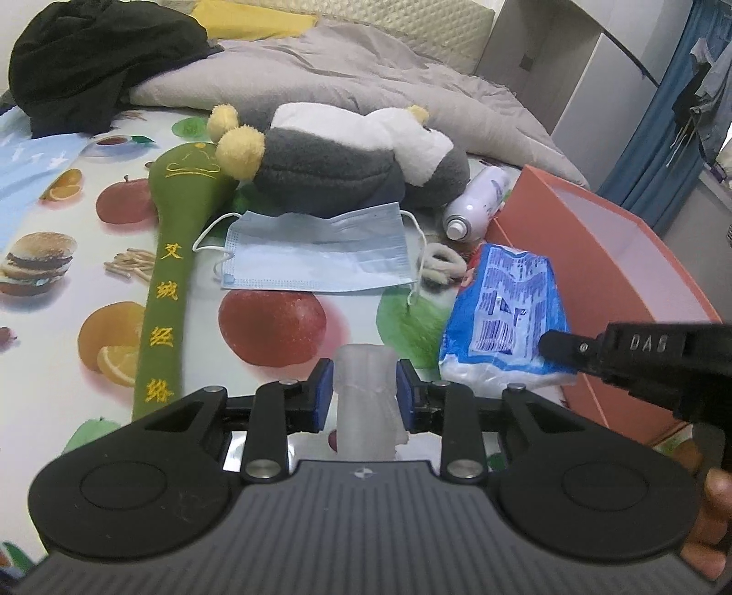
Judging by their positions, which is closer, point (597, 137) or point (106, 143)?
point (106, 143)

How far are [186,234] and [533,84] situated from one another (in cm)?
233.8

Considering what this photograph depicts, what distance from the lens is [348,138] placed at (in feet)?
1.02

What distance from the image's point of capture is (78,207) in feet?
0.90

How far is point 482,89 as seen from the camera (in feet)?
3.75

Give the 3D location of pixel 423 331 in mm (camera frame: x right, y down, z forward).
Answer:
(52, 38, 298)

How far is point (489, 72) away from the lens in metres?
1.75

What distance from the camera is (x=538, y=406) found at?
0.281 ft

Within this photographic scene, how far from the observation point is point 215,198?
29.1 cm

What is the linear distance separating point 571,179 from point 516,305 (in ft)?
2.88

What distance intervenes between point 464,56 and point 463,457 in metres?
2.19

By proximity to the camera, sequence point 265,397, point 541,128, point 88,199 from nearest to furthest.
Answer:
point 265,397
point 88,199
point 541,128

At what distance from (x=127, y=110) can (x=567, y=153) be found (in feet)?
7.39

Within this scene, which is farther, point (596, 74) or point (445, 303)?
point (596, 74)

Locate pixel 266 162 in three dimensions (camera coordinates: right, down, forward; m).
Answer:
(-0.084, -0.106, 0.269)

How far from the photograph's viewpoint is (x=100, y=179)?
31.2 cm

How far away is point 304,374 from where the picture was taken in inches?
9.33

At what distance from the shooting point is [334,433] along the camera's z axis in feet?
0.68

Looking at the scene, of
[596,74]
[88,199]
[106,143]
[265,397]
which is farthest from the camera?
[596,74]

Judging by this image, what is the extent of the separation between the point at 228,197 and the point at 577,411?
0.40m

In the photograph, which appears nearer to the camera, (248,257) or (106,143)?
(248,257)

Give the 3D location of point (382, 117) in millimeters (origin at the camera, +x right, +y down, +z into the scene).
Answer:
(21, -205, 376)

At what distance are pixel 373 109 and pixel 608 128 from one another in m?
2.08
